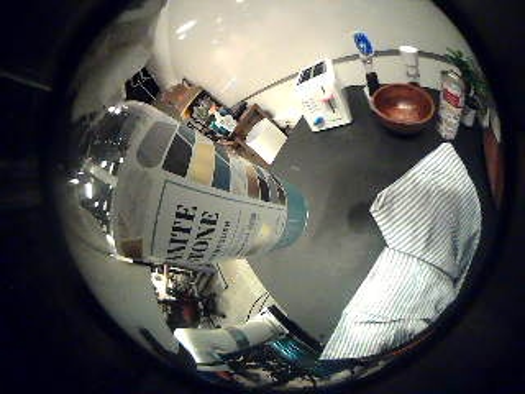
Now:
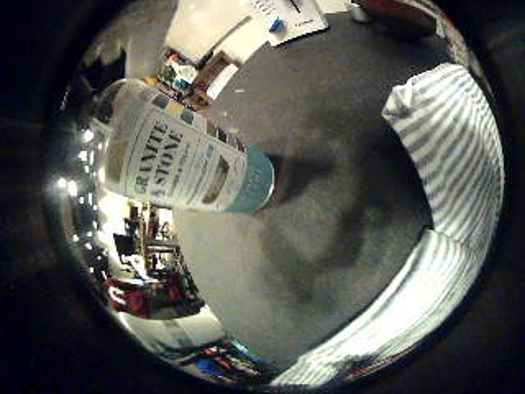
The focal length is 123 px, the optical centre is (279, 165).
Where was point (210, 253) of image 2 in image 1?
[288, 268]
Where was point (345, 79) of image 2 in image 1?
[359, 182]
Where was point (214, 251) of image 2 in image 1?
[291, 266]
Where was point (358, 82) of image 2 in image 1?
[365, 185]
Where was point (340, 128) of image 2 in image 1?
[355, 210]
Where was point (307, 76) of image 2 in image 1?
[340, 175]
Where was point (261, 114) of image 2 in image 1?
[316, 195]
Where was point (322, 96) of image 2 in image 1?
[348, 191]
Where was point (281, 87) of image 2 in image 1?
[326, 179]
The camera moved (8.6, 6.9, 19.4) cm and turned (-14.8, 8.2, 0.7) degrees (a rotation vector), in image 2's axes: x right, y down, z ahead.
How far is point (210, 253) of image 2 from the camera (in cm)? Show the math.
In image 1: (288, 268)
Lens distortion: too large to triangulate
Depth ≈ 14.3 cm
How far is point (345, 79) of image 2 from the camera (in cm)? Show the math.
In image 1: (359, 182)
Lens distortion: too large to triangulate
Depth ≈ 12.0 cm
